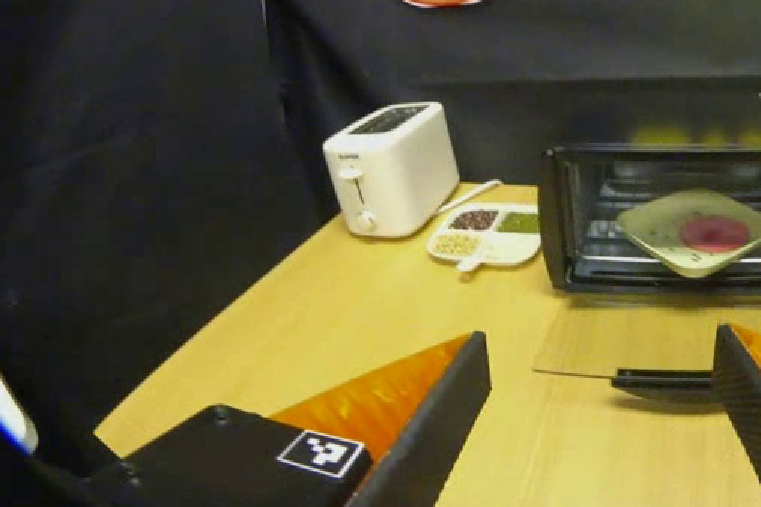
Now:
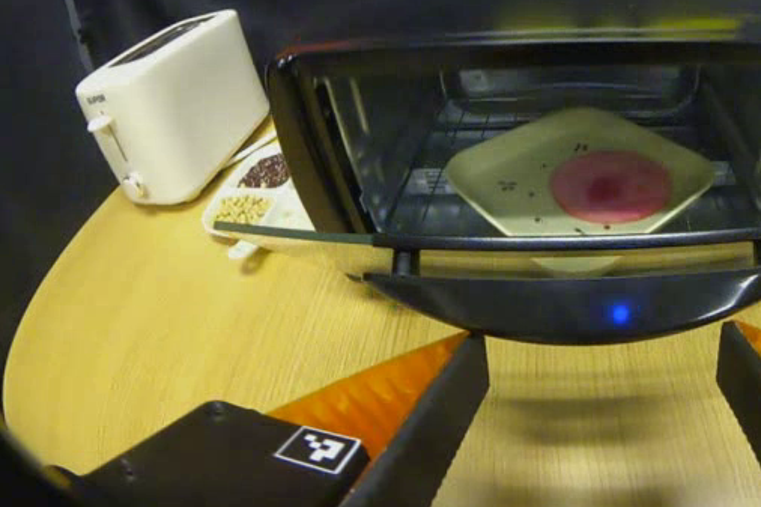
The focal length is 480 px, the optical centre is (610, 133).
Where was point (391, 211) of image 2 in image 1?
[583, 242]
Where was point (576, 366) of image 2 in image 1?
[689, 333]
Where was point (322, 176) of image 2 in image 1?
[559, 221]
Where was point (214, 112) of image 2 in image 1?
[430, 175]
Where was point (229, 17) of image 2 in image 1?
[438, 108]
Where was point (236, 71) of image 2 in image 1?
[442, 148]
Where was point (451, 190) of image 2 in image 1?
[614, 235]
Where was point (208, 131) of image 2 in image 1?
[426, 188]
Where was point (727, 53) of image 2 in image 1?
out of view
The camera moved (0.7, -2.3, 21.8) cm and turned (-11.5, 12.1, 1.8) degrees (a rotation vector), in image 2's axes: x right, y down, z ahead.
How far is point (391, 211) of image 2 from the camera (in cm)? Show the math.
In image 1: (583, 242)
Lens distortion: too large to triangulate
Depth by eye ≈ 27.7 cm
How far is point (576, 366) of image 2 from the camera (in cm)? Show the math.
In image 1: (689, 333)
Lens distortion: too large to triangulate
Depth by eye ≈ 24.4 cm
